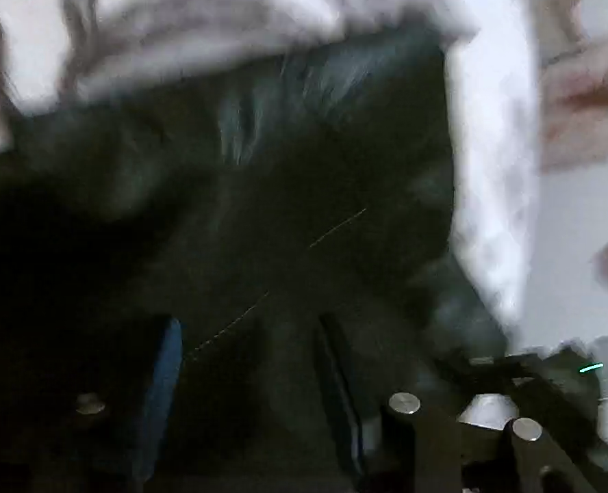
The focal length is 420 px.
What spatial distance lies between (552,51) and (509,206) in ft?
3.62

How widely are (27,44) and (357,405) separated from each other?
190 millimetres

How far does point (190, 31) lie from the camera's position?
0.20 meters

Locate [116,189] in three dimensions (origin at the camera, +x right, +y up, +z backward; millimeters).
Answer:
(-80, 24, -168)

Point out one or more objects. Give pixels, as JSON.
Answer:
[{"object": "black leather garment", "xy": [242, 187]}]

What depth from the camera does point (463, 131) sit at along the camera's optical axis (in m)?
0.37

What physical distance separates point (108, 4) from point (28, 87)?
60 mm

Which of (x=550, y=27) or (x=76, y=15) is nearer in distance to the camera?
(x=76, y=15)

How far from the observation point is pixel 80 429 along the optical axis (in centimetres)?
6.6

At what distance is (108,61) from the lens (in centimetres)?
16.9

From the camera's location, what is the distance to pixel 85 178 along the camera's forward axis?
0.524ft

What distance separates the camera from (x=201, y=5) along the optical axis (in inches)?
7.89

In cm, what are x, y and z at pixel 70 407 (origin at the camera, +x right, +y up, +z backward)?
(-4.4, -3.3, -7.0)

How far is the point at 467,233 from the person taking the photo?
35.7 cm

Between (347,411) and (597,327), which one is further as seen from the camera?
(597,327)

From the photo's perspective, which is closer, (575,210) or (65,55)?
(65,55)

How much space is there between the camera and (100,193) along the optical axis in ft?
0.54

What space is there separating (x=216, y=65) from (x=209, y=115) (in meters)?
0.03
